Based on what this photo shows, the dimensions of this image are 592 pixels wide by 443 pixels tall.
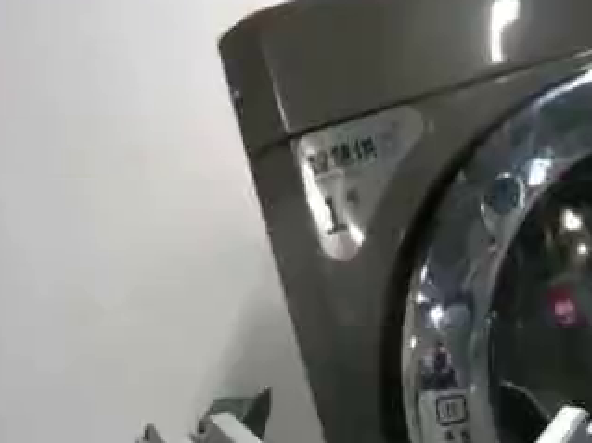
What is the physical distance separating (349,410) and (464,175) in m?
0.243

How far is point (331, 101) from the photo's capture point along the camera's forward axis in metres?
0.599

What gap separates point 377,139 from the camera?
23.06 inches

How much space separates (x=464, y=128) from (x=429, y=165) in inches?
1.93

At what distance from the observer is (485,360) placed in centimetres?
50.6

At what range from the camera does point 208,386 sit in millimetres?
1249

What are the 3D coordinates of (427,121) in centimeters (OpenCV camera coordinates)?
(12.7, -9.5, 58.0)

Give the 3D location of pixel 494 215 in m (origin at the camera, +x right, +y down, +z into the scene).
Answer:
(0.177, -0.005, 0.531)

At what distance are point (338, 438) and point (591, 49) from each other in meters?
0.447

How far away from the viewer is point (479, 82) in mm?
579

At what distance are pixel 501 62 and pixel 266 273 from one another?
80.3 cm

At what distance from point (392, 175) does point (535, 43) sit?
0.190 meters

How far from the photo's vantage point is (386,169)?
581 millimetres

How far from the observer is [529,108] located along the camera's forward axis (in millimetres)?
550

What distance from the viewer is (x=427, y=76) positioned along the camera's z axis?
23.12 inches

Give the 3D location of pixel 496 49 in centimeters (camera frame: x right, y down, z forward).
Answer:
(19.5, -16.6, 58.2)

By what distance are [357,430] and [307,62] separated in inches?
14.08

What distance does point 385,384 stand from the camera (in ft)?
1.812
